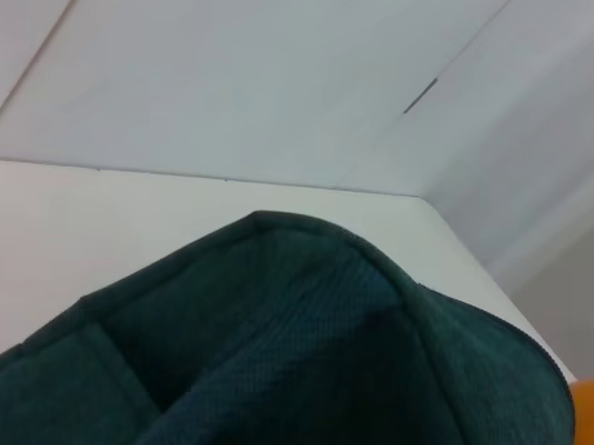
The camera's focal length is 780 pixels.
Question: How far does the camera sit from pixel (513, 320) in cm?
Answer: 85.4

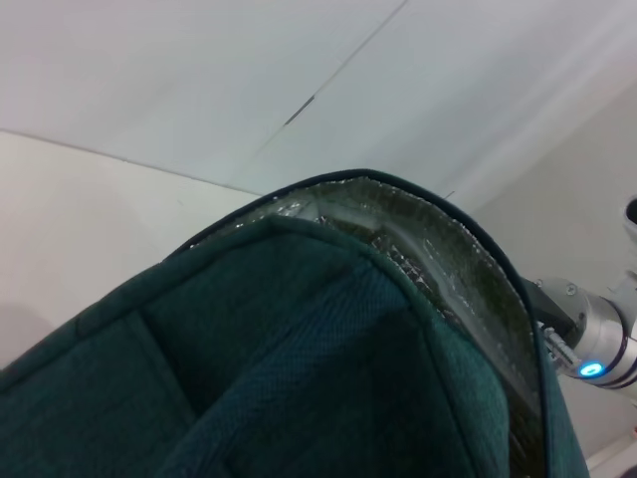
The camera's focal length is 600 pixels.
Question: How far does the camera sit from pixel (63, 96) in cm?
Answer: 44.4

